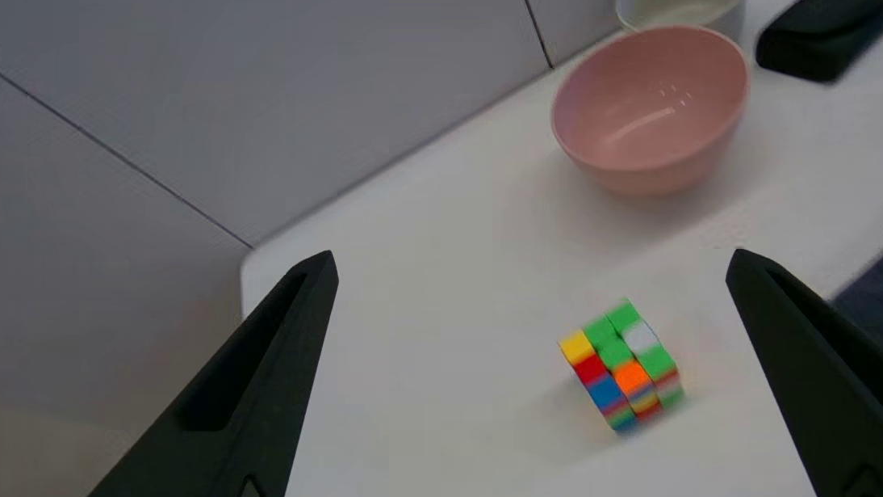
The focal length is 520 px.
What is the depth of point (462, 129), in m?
0.57
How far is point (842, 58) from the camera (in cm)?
40.6
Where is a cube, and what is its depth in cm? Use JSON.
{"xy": [619, 359], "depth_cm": 32.2}
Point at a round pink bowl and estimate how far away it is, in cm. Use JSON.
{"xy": [648, 104], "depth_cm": 45.3}
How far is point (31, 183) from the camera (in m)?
0.47
